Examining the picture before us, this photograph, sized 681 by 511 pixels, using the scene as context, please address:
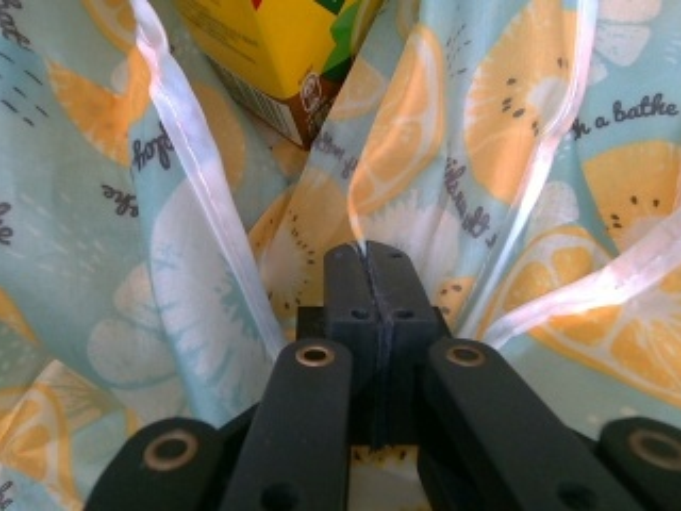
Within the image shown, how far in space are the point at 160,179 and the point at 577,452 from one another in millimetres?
83

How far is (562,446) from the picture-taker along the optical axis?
0.178ft

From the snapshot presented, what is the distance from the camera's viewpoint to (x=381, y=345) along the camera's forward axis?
0.08 meters

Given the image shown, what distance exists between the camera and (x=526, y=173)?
0.402ft

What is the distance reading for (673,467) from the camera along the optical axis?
0.06m

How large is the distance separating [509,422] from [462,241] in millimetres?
61

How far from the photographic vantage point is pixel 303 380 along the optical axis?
6.7 cm

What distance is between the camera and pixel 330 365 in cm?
7.1

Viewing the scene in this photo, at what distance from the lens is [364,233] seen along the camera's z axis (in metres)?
0.12

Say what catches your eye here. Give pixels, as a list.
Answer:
- carton [290, 54]

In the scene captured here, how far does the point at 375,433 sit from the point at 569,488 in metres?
0.04

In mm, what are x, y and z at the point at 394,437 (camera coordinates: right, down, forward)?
(10, 33, 85)

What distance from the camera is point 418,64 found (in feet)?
0.40

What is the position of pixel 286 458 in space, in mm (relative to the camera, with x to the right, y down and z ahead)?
(-6, 23, 52)
